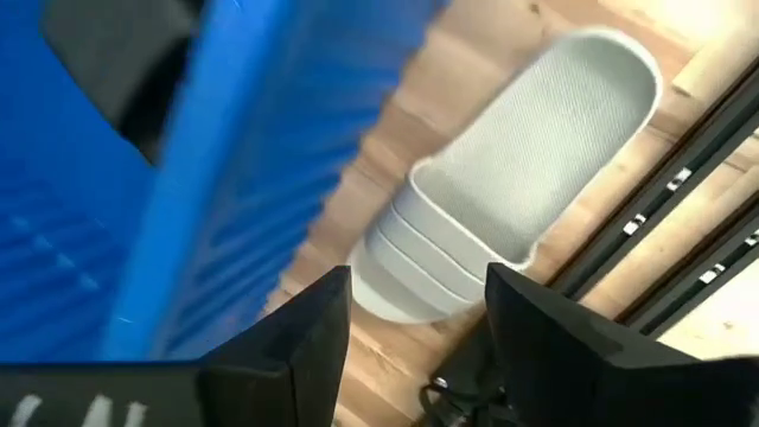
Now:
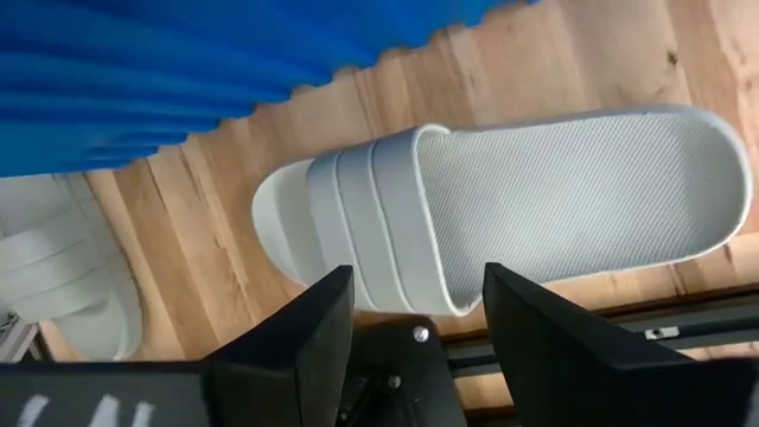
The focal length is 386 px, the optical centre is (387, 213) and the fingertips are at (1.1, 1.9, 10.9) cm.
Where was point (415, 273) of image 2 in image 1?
[472, 259]
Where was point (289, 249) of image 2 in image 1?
[390, 302]
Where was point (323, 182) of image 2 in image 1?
[378, 244]
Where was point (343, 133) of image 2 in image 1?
[370, 204]
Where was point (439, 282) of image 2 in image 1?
[492, 256]
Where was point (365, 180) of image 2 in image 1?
[402, 226]
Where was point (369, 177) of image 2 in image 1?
[402, 222]
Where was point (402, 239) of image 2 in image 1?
[448, 244]
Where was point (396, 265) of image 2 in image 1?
[458, 264]
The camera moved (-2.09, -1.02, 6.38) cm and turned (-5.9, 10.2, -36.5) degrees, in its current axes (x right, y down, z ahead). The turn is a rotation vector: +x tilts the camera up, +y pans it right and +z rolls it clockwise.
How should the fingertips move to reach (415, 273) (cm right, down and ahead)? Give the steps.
Match in image 1: (472, 259)
Lens distortion: small
With the camera's turn undone = (472, 259) rotated by (5.9, -10.2, 36.5) degrees = (375, 241)
Disparity in x = 375 − 415 = -40 px
Pixels from centre = 375 − 387 = -12 px
Depth = (focal length × move right − pixels from centre × move ahead) / disparity = (386 × (-2.09) − (-12) × 6.38) / (-40) = (-806.74 − (-76.56)) / (-40) = -730.18 / (-40) = 18.3 cm
Right of the camera = (x − centre x) × depth / focal length = (415 − 387) × 18.3 / 386 = 1.3 cm
Down from the camera = (y − centre y) × depth / focal length = (273 − 213) × 18.3 / 386 = 2.8 cm
From the fingertips = (right, down, depth) − fingertips = (1.3, 2.8, 18.3) − (1.1, 1.9, 10.9) = (0.2, 0.9, 7.4) cm
Between the fingers? no
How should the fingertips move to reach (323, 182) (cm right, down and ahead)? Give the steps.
Match in image 1: (378, 244)
Lens distortion: small
With the camera's turn undone = (378, 244) rotated by (5.9, -10.2, 36.5) degrees = (308, 174)
Disparity in x = 308 − 323 = -15 px
Pixels from centre = 308 − 387 = -79 px
Depth = (focal length × move right − pixels from centre × move ahead) / disparity = (386 × (-2.09) − (-79) × 6.38) / (-15) = (-806.74 − (-504.02)) / (-15) = -302.72 / (-15) = 20.2 cm
Right of the camera = (x − centre x) × depth / focal length = (323 − 387) × 20.2 / 386 = -3.3 cm
Down from the camera = (y − centre y) × depth / focal length = (182 − 213) × 20.2 / 386 = -1.6 cm
From the fingertips = (right, down, depth) − fingertips = (-3.3, -1.6, 20.2) − (1.1, 1.9, 10.9) = (-4.4, -3.5, 9.3) cm
Between the fingers? no
